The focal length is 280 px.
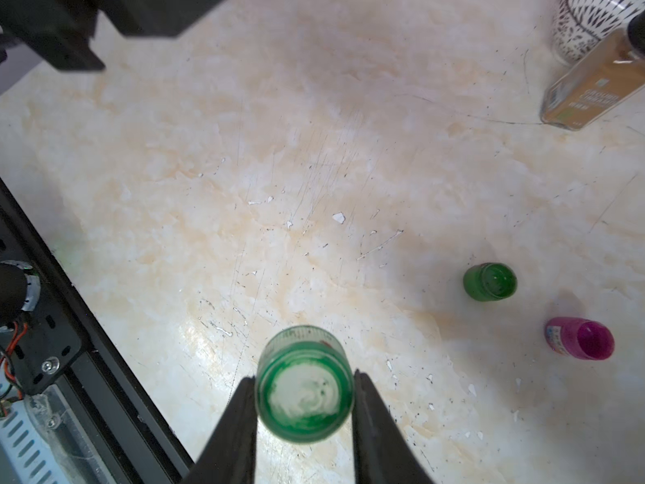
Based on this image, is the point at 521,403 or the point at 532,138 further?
the point at 532,138

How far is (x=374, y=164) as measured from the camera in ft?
1.06

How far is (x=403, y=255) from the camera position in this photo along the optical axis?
0.990ft

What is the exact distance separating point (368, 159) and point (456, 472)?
296mm

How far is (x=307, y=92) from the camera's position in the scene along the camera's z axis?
340 mm

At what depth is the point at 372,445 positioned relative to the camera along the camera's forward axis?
2.78 inches

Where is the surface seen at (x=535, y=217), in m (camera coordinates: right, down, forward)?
(0.224, -0.025, 0.312)

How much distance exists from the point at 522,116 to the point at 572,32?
0.254ft

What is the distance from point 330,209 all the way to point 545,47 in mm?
327

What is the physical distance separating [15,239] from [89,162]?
0.11m

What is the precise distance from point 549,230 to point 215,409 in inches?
15.09

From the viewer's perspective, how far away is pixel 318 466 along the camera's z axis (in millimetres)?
261

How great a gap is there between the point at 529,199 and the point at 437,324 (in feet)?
0.54

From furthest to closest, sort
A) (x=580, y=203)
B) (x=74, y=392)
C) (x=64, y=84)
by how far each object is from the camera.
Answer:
1. (x=64, y=84)
2. (x=580, y=203)
3. (x=74, y=392)

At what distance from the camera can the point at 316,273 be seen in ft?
0.97

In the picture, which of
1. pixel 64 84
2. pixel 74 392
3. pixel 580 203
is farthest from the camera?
pixel 64 84

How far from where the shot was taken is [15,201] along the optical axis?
310 mm

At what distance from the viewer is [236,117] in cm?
33.2

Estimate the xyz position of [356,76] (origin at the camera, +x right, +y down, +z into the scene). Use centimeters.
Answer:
(4.2, -19.3, 34.5)

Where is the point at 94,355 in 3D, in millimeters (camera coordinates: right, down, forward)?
(-245, 113, 279)

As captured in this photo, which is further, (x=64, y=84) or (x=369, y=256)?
(x=64, y=84)

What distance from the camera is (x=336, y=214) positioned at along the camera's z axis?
1.015ft
